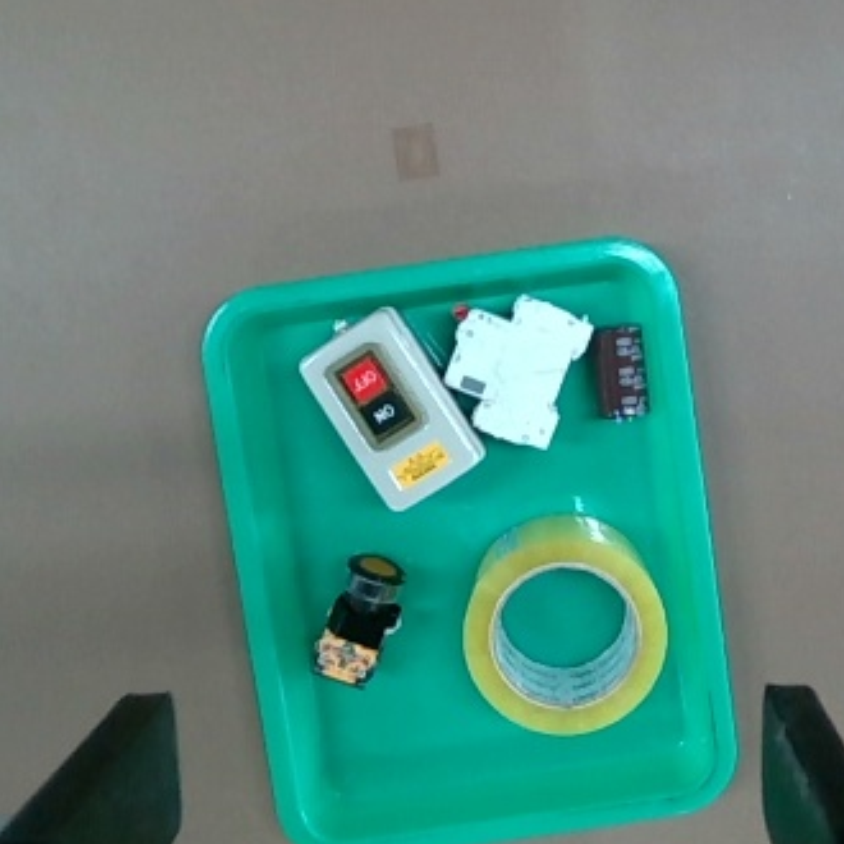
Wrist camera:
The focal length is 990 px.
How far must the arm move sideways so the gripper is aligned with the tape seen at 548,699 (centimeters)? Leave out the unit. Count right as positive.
1.6
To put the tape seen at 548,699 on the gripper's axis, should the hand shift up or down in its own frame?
down
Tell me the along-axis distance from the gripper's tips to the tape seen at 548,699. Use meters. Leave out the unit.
0.365
